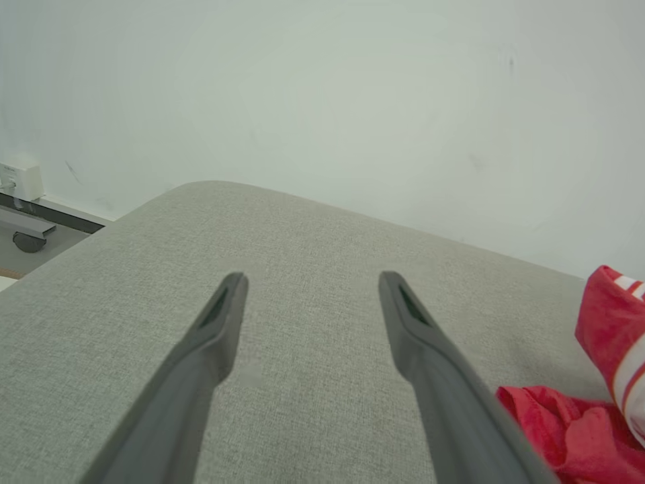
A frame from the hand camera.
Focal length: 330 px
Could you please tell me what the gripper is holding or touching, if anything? Nothing; the gripper is empty.
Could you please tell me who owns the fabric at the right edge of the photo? I'm sorry, but I can't tell who owns it from a photo.
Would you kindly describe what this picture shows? Two grey gripper fingers are open over a grey fabric-like surface beside a pale wall, with red and white striped fabric at the right edge and a dark caster wheel in the background on the left.
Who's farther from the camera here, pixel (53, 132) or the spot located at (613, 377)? Pixel (53, 132) sits farther back.
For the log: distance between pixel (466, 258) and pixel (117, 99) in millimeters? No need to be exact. Around 748 millimetres.
